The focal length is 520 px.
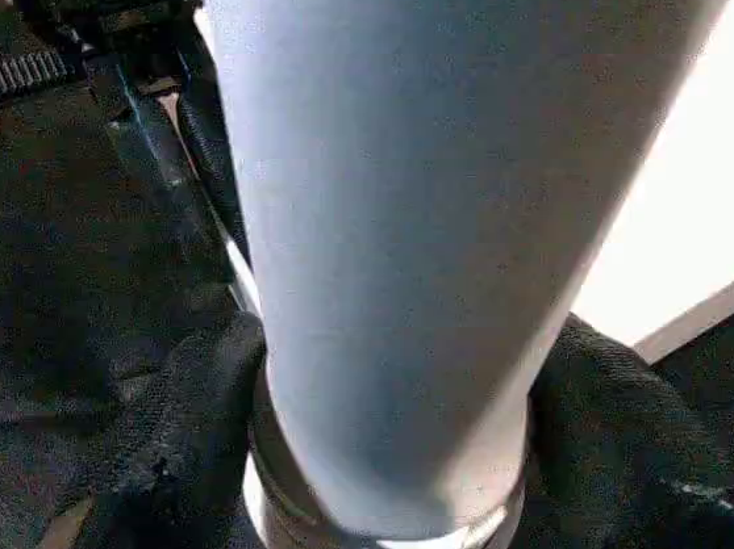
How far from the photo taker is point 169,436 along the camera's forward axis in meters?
0.069

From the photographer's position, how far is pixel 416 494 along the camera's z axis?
0.079 meters

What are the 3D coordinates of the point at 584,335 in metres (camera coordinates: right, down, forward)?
(0.037, 0.010, 0.088)

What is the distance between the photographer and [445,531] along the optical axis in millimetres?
86

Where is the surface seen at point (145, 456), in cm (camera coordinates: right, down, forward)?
(-2.9, 2.4, 6.5)

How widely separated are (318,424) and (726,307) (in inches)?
6.55

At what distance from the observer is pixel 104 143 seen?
9.65 inches

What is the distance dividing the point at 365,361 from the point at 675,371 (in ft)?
0.488

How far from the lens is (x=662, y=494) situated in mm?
61

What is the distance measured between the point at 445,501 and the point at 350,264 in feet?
0.161

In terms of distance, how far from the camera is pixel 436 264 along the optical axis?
2.04 inches

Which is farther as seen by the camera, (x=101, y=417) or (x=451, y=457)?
(x=101, y=417)

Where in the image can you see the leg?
[415,231]

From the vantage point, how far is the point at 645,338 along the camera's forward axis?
0.172 m

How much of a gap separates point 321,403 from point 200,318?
0.400 feet

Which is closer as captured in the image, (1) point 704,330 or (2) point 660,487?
(2) point 660,487

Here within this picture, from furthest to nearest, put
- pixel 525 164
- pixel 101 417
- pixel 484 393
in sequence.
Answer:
pixel 101 417 → pixel 484 393 → pixel 525 164

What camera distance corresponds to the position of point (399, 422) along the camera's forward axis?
6.8 cm
